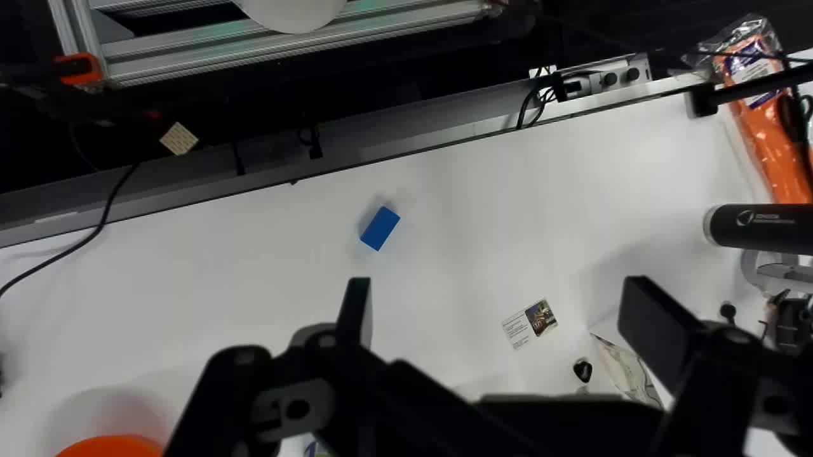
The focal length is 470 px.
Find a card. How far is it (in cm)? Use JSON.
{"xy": [531, 322], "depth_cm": 74.7}
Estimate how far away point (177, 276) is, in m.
0.663
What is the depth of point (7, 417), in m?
0.644
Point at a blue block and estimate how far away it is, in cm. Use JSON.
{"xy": [379, 229], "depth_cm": 68.3}
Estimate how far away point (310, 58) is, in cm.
62.2
